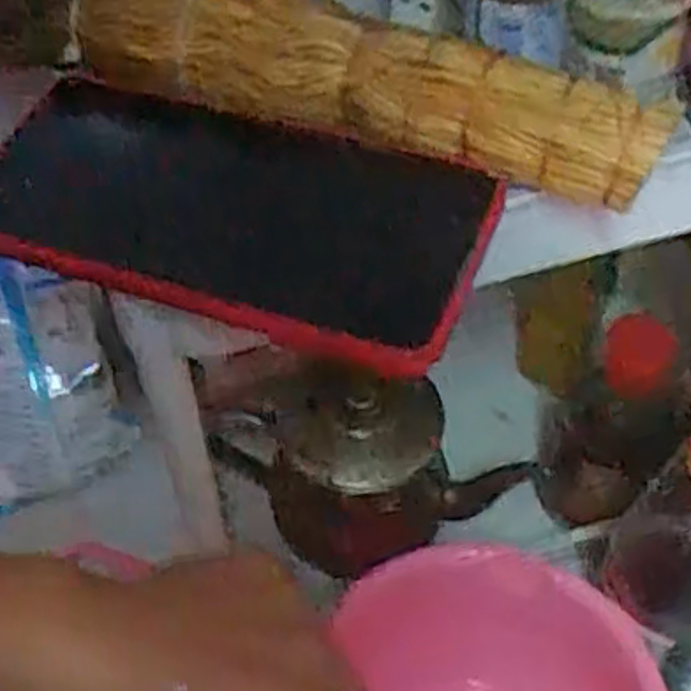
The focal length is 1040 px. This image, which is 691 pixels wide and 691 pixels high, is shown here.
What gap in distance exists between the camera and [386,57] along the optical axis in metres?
0.317

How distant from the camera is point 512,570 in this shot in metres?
0.489

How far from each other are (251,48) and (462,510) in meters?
0.315

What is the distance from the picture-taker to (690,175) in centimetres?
35.2

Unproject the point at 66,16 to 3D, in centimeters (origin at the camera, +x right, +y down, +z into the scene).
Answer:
(-9.3, -11.0, 34.3)

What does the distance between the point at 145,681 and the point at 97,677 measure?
0.015 meters

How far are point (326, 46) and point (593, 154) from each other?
8.7 centimetres

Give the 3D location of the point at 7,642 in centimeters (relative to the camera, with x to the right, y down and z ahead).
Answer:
(-10.7, 9.4, 32.1)

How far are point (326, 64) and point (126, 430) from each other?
0.339m

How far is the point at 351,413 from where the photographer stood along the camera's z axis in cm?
50.6

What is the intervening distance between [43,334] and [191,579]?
0.273 metres

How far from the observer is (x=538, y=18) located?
36.4 centimetres

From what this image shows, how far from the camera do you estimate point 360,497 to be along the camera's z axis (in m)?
0.548

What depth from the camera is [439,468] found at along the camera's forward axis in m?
0.543

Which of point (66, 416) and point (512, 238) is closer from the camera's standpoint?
point (512, 238)

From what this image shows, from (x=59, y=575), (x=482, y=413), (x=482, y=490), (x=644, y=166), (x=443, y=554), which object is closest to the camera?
(x=644, y=166)

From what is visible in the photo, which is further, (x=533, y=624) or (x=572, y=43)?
(x=533, y=624)

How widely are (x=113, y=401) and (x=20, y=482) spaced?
0.072 metres

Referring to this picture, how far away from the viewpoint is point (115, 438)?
60.5cm

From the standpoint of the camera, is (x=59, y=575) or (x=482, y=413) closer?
(x=59, y=575)

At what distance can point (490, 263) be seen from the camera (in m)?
0.353

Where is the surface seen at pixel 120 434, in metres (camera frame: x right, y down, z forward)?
(-0.133, 0.053, 0.607)

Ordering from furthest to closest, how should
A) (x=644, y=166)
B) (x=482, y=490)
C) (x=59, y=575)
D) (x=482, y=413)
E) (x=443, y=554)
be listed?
(x=482, y=413), (x=482, y=490), (x=443, y=554), (x=59, y=575), (x=644, y=166)
